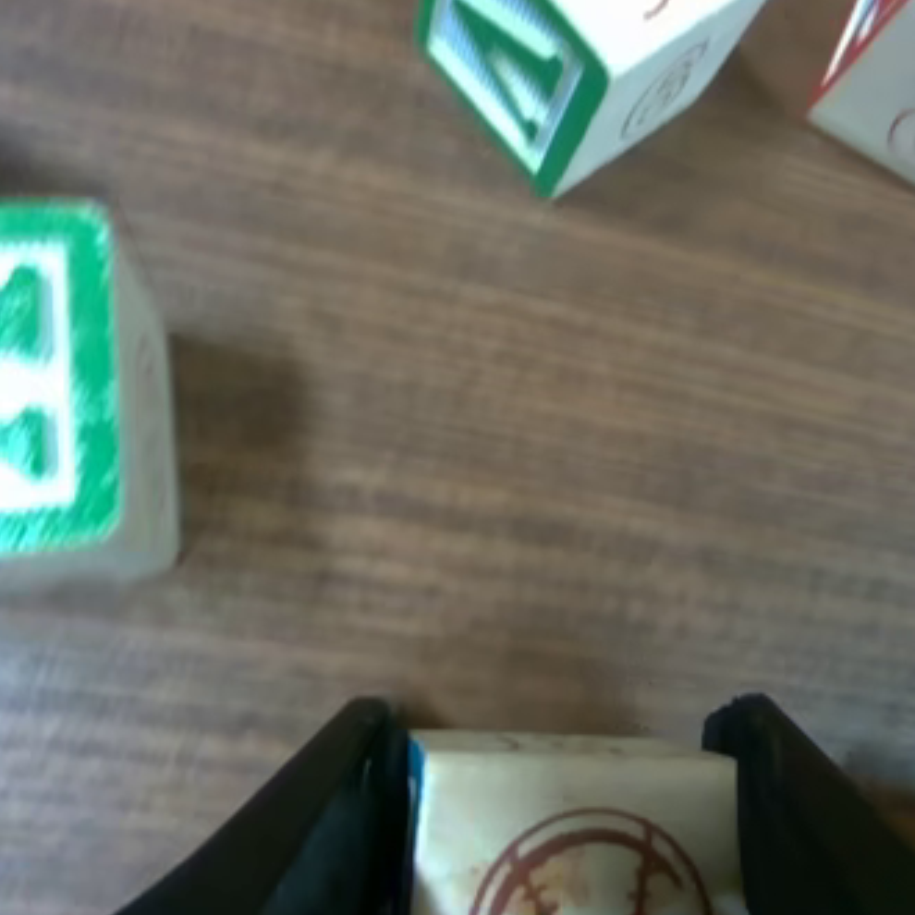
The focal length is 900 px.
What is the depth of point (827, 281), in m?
0.133
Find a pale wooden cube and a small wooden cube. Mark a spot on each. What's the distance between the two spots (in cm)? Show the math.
Pale wooden cube: pixel (583, 23), depth ≈ 9.7 cm
Small wooden cube: pixel (572, 827), depth ≈ 7.7 cm
Offset in the image plane ≈ 7.8 cm
Depth offset = 9.7 - 7.7 = 2.0 cm
Distance = √(offset in the image plane² + depth offset²) = √(7.8² + 2.0²) = 8.1 cm
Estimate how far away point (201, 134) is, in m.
0.114
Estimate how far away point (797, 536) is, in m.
0.122
